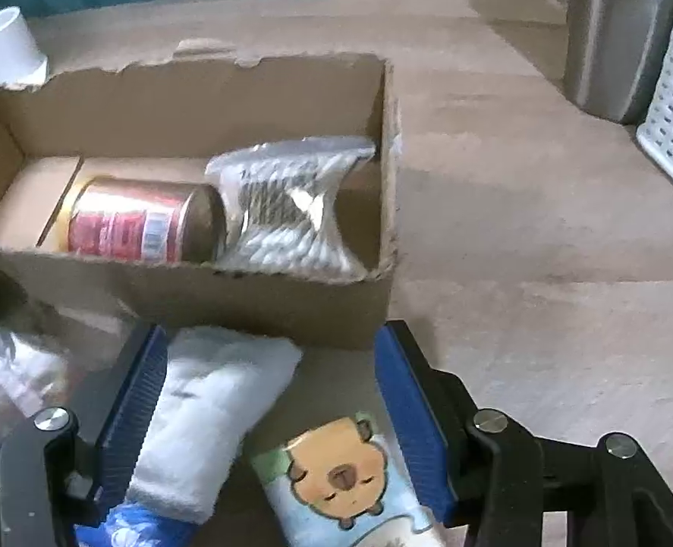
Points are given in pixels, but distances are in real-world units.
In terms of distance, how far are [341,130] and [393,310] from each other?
9.8 cm

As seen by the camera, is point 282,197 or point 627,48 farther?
point 627,48

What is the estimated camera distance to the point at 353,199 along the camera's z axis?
0.23m

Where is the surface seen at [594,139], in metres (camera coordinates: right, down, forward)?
(0.174, -0.081, 0.266)

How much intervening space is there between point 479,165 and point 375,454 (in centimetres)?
17.7

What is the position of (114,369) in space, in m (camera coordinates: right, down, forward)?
(-0.047, 0.022, 0.092)

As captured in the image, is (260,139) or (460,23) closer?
(260,139)

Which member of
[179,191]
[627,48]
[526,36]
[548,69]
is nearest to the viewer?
[179,191]

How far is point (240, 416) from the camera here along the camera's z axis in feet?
0.48

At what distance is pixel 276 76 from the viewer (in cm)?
21.7

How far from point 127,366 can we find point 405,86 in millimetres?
279

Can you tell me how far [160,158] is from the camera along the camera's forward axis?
26.5cm

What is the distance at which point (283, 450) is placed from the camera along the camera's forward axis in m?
0.16

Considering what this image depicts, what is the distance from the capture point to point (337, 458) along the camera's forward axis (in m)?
0.15

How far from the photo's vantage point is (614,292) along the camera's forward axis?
206 mm

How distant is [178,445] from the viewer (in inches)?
5.06

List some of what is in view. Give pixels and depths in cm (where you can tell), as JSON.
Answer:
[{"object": "white cloth pack", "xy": [206, 416], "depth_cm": 13.9}, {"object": "open cardboard box", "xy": [315, 302], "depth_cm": 16.0}, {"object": "yellow lid", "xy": [69, 214]}, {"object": "cartoon bear", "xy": [352, 498], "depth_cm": 14.4}]

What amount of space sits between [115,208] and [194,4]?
353mm
